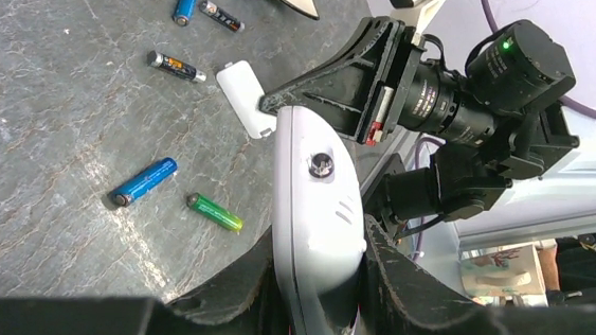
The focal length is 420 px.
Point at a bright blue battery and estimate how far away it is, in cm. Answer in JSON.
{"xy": [136, 189], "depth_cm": 22.5}
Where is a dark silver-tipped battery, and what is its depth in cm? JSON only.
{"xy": [157, 59], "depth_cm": 26.1}
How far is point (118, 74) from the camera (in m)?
0.244
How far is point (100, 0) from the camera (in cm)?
24.4
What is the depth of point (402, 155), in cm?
67.2
